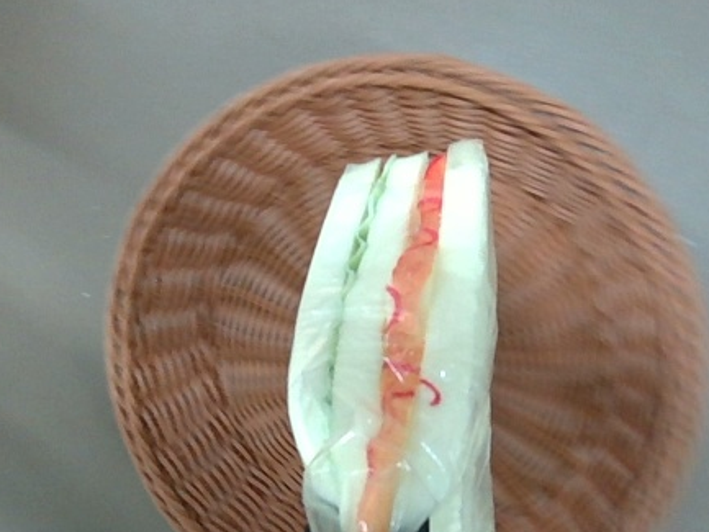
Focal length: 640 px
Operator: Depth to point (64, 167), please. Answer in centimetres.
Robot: About 39.8 cm.
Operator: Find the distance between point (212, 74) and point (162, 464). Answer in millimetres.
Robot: 215 mm
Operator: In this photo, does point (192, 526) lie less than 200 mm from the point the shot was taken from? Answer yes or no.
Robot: No
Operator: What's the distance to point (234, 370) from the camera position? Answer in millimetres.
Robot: The depth is 372 mm.
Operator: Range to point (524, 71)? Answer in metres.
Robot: Its depth is about 0.328 m.
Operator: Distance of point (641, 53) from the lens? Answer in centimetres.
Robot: Roughly 31.3 cm.
